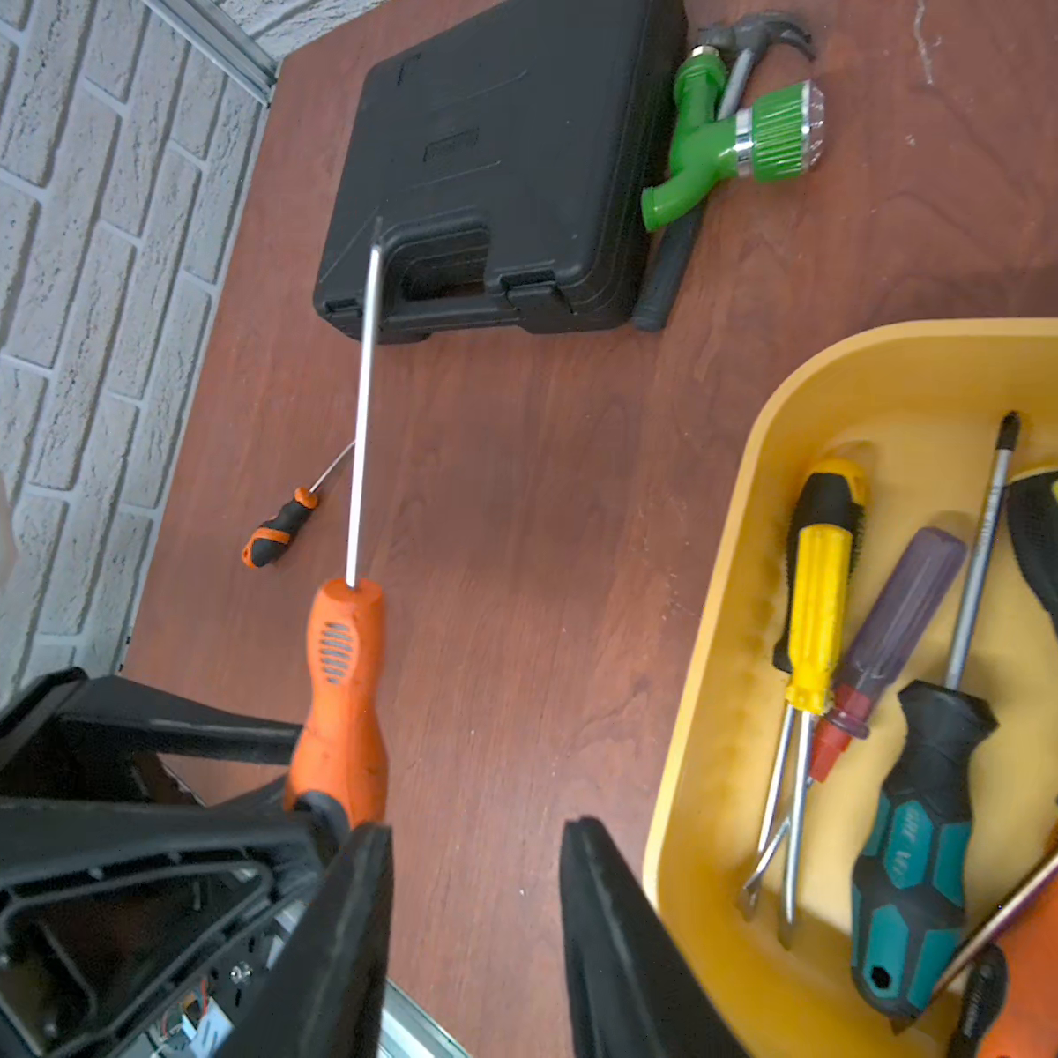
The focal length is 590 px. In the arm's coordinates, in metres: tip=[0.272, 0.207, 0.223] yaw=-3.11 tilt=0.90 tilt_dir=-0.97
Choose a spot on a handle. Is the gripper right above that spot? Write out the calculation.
Handle: pixel (911, 894)
Where the gripper would land: (483, 857)
Offset right in the image ~ 0.052 m
Offset up in the image ~ -0.039 m
Image right, in the arm's axes = (cos(yaw), sin(yaw)) = (cos(-3.11), sin(-3.11)) = (-1.000, -0.032)
Image up, in the arm's axes = (-sin(yaw), cos(yaw)) = (0.032, -1.000)
Move = offset right * image right + offset up * image up = 0.052 * (-1.000, -0.032) + (-0.039) * (0.032, -1.000) = (-0.053, 0.037) m
New position = tip + move = (0.272, 0.207) + (-0.053, 0.037) = (0.219, 0.244) m
Length of the move = sqrt((-0.053)**2 + 0.037**2) = 0.065 m
Lined up (within 0.02 m)? 0.065 >= 0.02, so no
